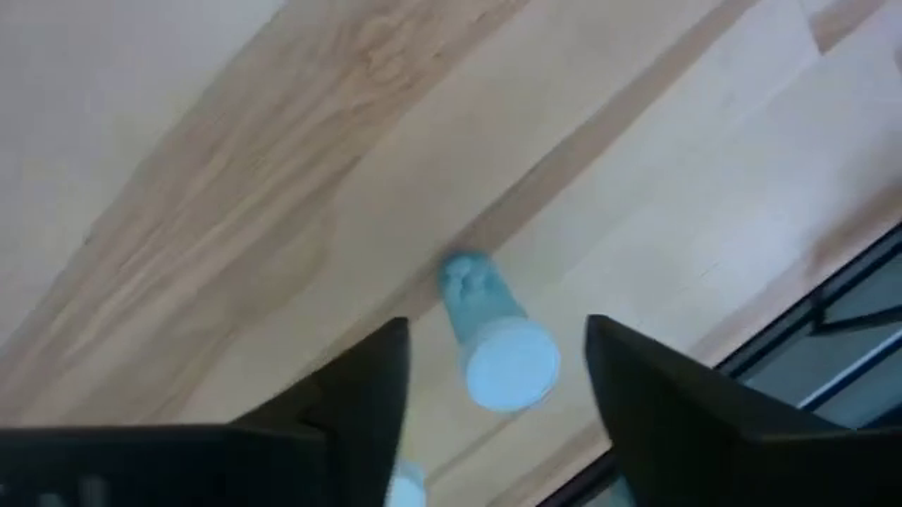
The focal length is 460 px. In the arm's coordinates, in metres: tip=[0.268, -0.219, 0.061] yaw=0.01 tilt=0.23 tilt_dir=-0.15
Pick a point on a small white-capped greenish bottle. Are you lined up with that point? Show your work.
Small white-capped greenish bottle: at (486, 331)
Spot straight below the gripper: (439, 239)
Gap right in the image ≈ 0.001 m
Gap up in the image ≈ -0.005 m
Image right, in the arm's axes = (cos(yaw), sin(yaw)) = (cos(0.01), sin(0.01)) = (1.000, 0.010)
Image up, in the arm's axes = (-sin(yaw), cos(yaw)) = (-0.010, 1.000)
Move = gap right * image right + gap up * image up = 0.001 * (1.000, 0.010) + (-0.005) * (-0.010, 1.000) = (0.001, -0.005) m
Target = tip + move = (0.268, -0.219) + (0.001, -0.005) = (0.269, -0.224) m
Distance to move = sqrt(0.001^2 + (-0.005)^2) = 0.005 m
Lined up (within 0.02 m)? 0.005 < 0.02, so yes
